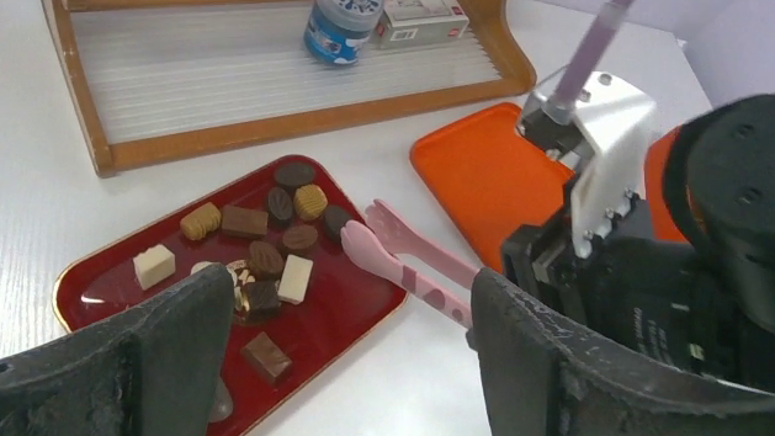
the blue-capped jar near x=345, y=9 L-R distance from jaws: Left 2.2 cm.
sideways offset of the chocolate near x=266, y=357 from fingertips: Left 7.2 cm.
the dark red tray near x=320, y=325 offset from the fingertips along pointing direction: 12.0 cm.
required lateral move for the dark red tray near x=320, y=325: Left.
